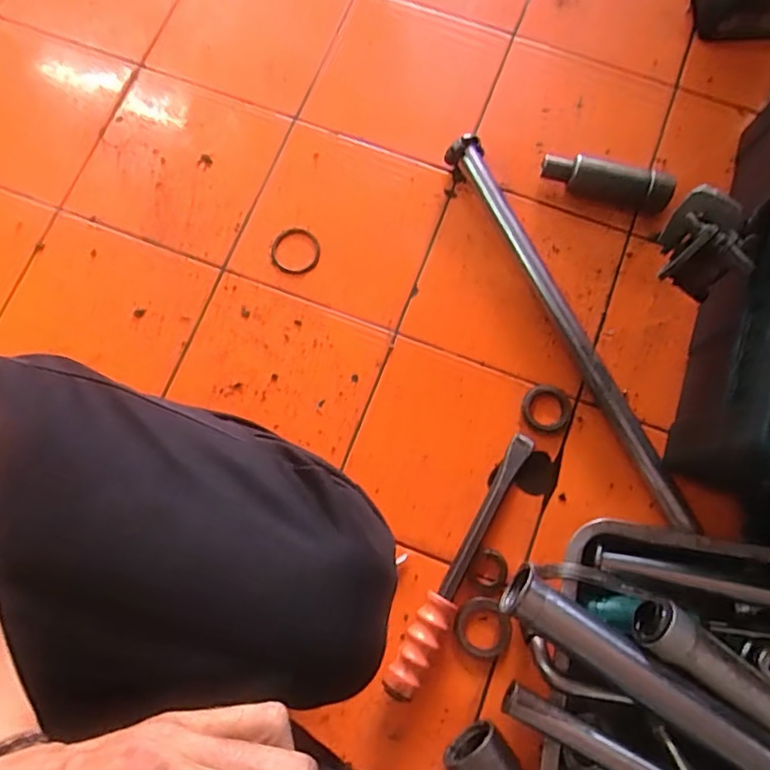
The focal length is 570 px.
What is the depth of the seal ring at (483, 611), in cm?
53.6
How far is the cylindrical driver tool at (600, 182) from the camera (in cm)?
62.9
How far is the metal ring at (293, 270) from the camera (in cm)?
62.4
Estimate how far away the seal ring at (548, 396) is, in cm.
58.4
